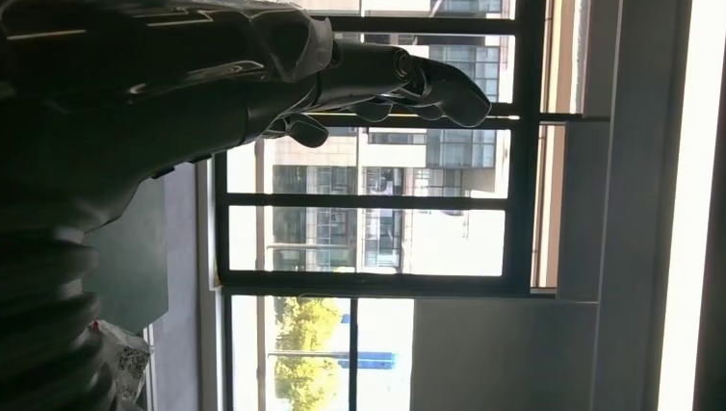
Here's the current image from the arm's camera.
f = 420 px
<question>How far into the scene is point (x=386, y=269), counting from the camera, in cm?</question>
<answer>206.7 centimetres</answer>
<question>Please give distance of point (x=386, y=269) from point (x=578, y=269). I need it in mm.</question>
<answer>893 millimetres</answer>
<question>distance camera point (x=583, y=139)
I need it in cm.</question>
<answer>186.2 centimetres</answer>
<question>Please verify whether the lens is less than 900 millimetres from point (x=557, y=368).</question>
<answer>No</answer>
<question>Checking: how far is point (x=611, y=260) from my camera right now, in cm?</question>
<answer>180.5 centimetres</answer>
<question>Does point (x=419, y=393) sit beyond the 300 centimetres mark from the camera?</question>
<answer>No</answer>
